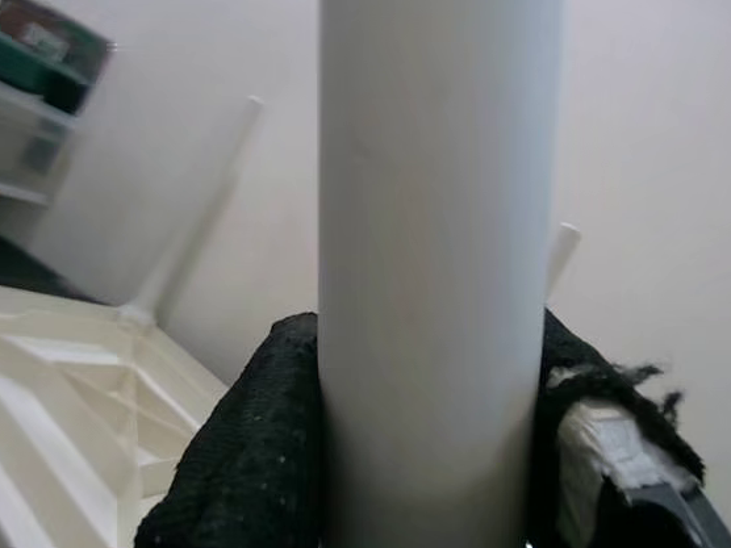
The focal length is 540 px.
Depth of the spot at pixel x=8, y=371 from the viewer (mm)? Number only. 501
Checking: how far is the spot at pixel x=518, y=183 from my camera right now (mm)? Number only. 61
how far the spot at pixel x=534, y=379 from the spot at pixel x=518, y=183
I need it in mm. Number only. 25
